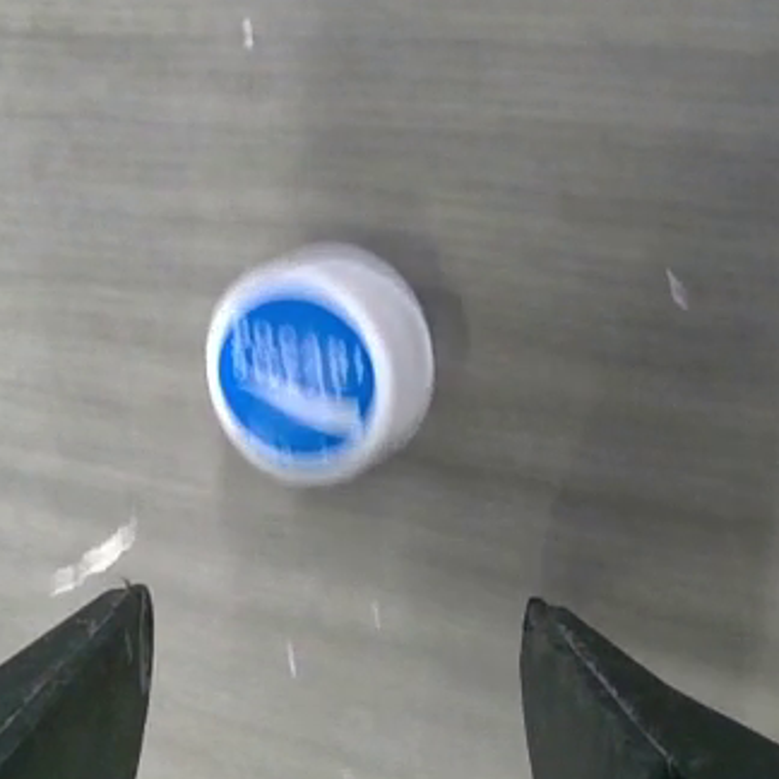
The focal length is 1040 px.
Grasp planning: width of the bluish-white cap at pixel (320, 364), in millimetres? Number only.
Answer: 32
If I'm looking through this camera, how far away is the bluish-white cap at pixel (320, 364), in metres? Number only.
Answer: 0.141
